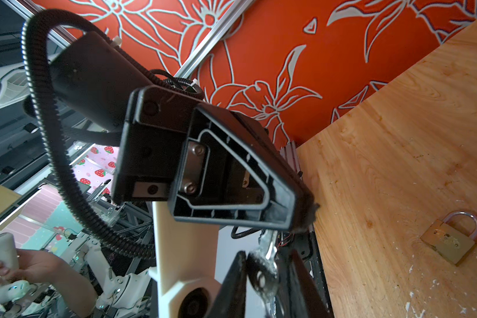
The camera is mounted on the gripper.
**How far does the padlock lie from the point of view of this shot?**
about 0.285 m

**wondering how long the padlock is**
about 0.078 m

